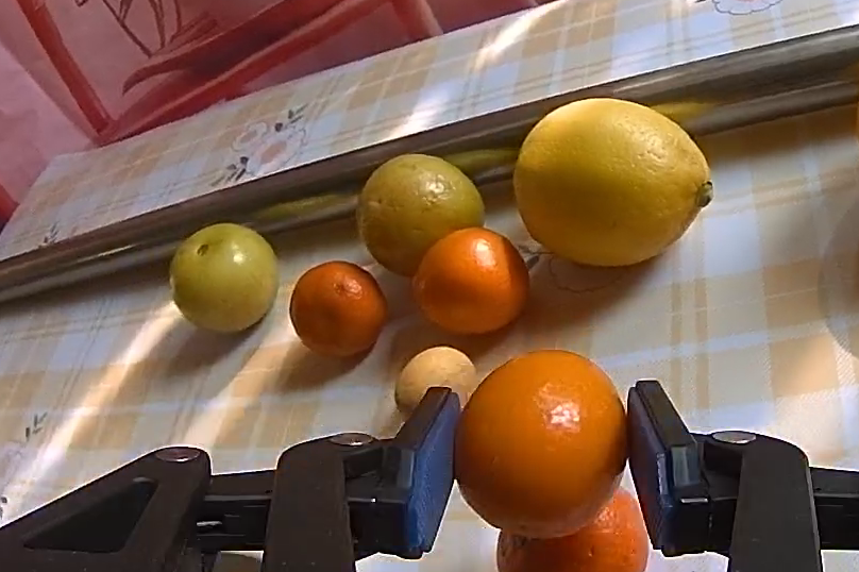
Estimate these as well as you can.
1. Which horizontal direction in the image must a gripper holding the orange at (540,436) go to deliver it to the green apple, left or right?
left
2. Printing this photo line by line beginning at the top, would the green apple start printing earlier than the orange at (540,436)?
yes
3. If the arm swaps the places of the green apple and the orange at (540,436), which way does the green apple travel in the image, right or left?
right
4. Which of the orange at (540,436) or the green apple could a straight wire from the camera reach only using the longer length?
the green apple
